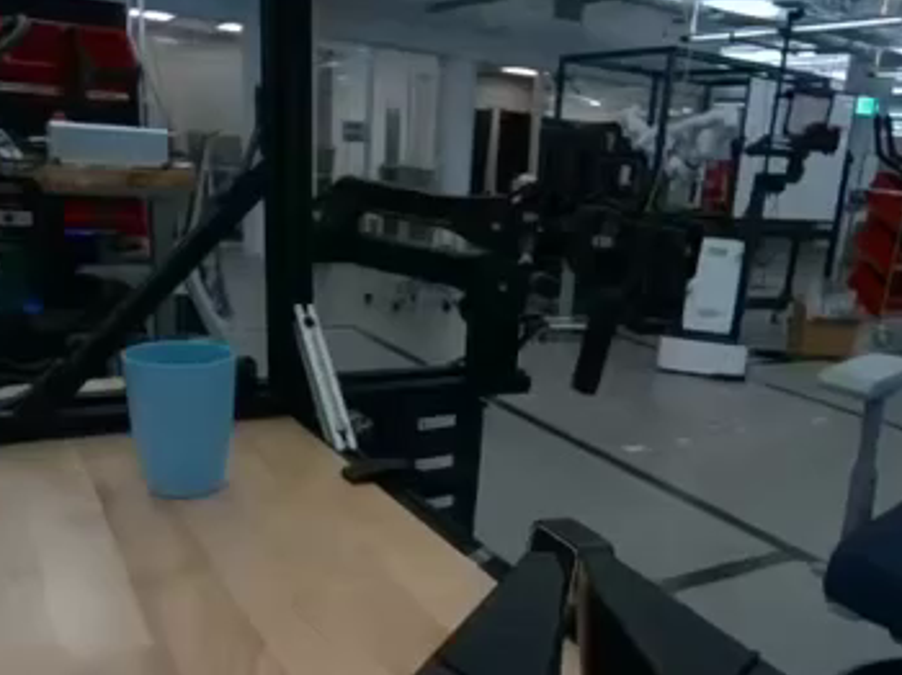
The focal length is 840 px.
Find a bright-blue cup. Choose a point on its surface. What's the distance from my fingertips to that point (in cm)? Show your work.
Where the fingertips would meet: at (581, 602), depth ≈ 11.0 cm
Bright-blue cup: at (179, 372), depth ≈ 59.5 cm
Forward = object depth - fingertip depth = 59.5 - 11.0 = 48.5 cm
Right of the fingertips ≈ -24.2 cm
Down from the fingertips ≈ -7.9 cm
Straight-line distance = √(forward² + right² + down²) = √(48.5² + (-24.2)² + (-7.9)²) = 54.8 cm
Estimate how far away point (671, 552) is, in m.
2.829
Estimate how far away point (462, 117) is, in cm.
510.4
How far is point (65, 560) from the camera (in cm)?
52.1
